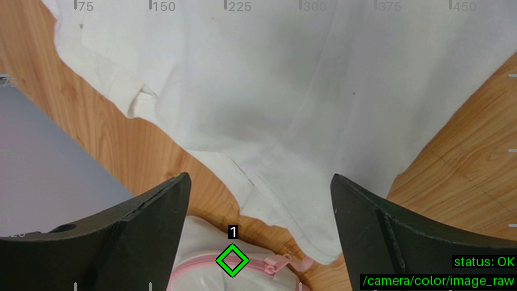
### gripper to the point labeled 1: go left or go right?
Left, judging by the image.

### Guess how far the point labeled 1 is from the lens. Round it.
0.24m.

